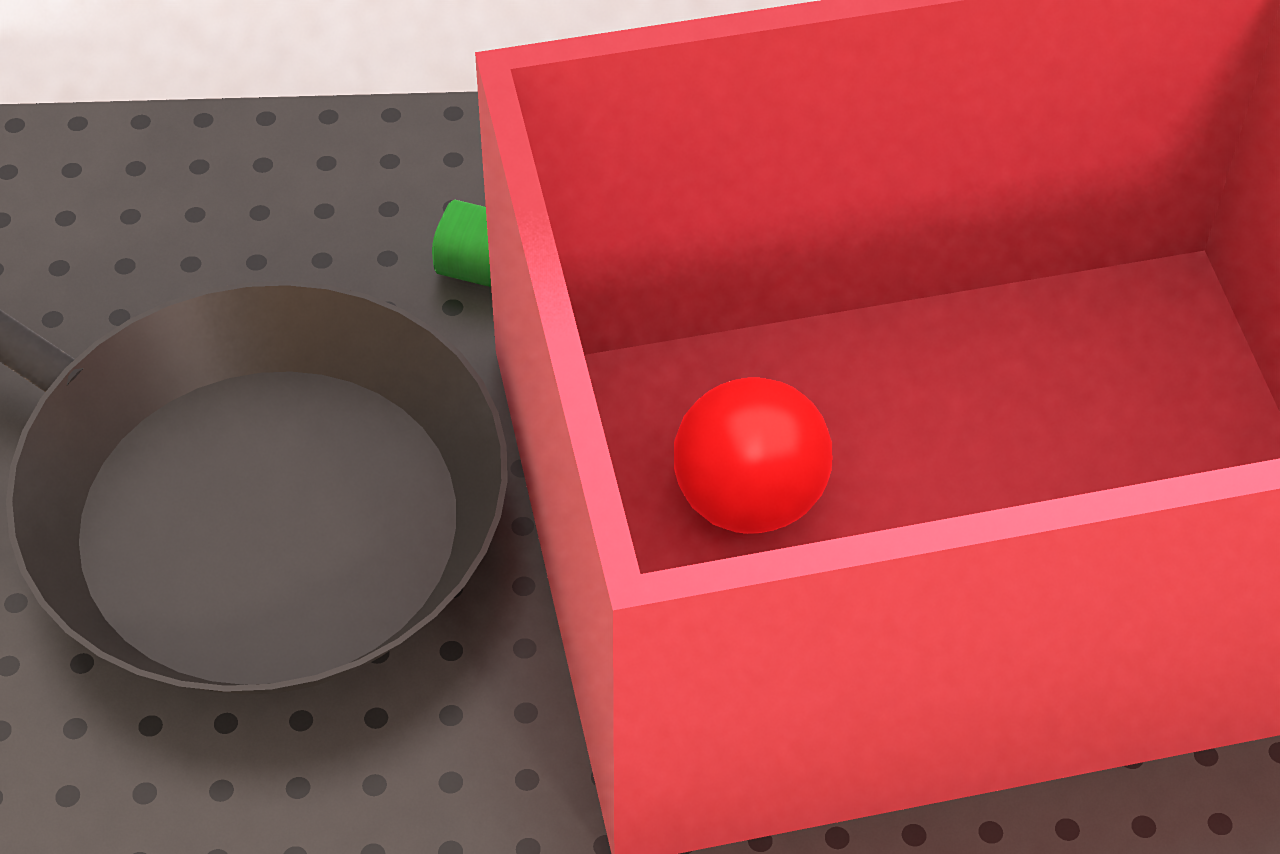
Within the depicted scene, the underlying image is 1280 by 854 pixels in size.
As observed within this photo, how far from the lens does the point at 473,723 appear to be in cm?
112.4

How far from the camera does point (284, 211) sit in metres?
1.310

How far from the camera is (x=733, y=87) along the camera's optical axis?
111.0 cm

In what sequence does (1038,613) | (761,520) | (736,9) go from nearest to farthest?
(1038,613), (761,520), (736,9)

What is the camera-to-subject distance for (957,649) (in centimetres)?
98.7

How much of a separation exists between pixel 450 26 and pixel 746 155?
1.385ft

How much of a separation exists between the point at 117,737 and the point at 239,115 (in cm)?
39.7

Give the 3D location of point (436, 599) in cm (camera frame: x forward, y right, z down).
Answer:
(113.5, -9.6, 8.2)

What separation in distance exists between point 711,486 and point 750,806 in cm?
15.9

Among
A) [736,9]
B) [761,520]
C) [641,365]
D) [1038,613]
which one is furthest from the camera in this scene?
[736,9]

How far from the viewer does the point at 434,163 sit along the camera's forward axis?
1.331m

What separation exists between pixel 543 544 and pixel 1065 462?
0.269 meters

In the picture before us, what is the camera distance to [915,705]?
1.019 m

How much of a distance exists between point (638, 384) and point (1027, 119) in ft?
0.784

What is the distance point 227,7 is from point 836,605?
73.0 cm

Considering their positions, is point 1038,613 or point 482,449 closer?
point 1038,613

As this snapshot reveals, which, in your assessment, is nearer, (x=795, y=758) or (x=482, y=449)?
(x=795, y=758)

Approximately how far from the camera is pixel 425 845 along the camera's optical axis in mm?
1087

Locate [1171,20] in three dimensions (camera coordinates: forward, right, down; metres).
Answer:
(1.138, 0.253, -0.193)

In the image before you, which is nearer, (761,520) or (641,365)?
(761,520)

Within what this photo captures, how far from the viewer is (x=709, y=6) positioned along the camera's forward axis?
1.512m

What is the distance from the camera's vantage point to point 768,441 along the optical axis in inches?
44.39

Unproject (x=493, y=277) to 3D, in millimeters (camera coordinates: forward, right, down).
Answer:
(1186, -73, -74)
